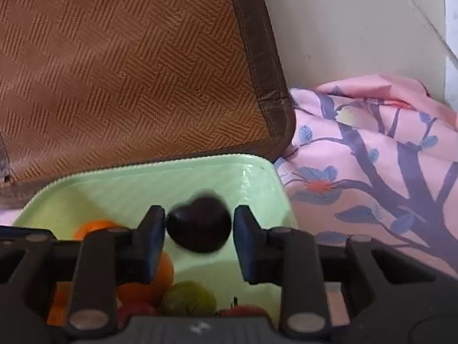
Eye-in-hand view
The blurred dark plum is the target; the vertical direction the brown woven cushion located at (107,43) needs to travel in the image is down.
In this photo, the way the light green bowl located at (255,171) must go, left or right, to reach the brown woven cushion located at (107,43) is left.
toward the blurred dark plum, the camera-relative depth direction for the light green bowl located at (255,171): closer
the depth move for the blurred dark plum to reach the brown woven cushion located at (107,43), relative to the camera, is farther
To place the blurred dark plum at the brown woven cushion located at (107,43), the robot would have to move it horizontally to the left in the image.
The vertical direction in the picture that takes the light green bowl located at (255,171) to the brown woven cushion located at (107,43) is up.
